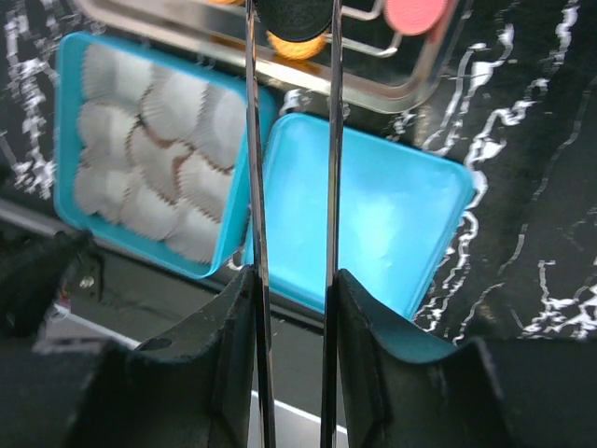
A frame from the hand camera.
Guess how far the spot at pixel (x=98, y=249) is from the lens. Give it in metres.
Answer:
0.456 metres
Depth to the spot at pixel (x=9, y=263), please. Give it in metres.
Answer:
0.198 metres
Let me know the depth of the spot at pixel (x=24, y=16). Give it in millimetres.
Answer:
370 millimetres
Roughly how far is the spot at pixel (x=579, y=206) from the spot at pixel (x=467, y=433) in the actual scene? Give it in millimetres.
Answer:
343 millimetres
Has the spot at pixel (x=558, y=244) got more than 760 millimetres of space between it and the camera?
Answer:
No
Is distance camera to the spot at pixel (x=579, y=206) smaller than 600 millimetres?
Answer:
Yes
